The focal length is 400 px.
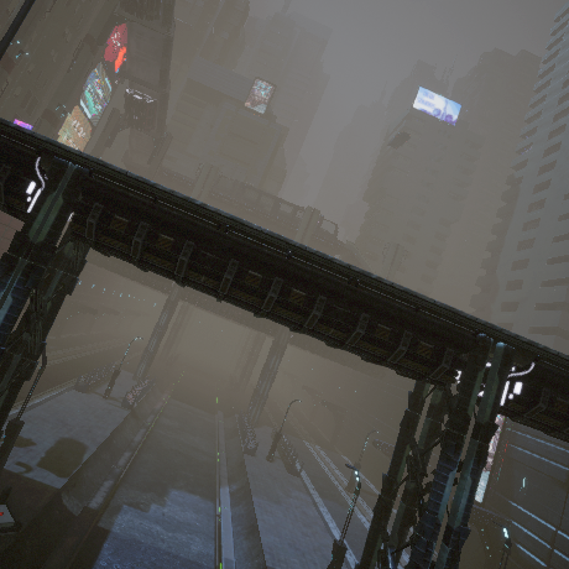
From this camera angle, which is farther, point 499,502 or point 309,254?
point 499,502

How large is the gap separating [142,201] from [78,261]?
4069 mm

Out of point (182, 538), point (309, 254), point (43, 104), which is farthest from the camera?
point (43, 104)

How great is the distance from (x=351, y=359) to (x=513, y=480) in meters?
22.2

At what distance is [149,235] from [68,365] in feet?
112

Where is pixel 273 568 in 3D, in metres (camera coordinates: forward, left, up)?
(19.04, 0.57, -13.00)

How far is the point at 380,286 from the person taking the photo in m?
11.7

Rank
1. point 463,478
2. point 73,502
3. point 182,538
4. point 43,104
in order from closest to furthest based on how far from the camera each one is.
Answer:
point 463,478 → point 73,502 → point 182,538 → point 43,104

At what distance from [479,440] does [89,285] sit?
5434 centimetres

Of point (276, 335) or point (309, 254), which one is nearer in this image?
point (309, 254)

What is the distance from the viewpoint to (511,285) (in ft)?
186

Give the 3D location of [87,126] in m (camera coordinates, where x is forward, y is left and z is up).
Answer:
(55.30, 29.12, 23.29)

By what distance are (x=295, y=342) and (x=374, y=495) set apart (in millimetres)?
16855

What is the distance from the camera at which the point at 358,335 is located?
11.5m

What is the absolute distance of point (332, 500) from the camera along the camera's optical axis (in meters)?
32.0

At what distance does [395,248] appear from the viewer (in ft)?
200

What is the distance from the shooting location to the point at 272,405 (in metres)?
66.9

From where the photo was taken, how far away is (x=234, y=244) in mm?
10839

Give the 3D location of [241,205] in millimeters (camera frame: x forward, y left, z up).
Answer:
(59838, 6721, 12214)

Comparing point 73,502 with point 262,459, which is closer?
point 73,502

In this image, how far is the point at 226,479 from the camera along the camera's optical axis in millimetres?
28134

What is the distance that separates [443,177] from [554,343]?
4450 centimetres

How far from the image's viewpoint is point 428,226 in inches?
3096
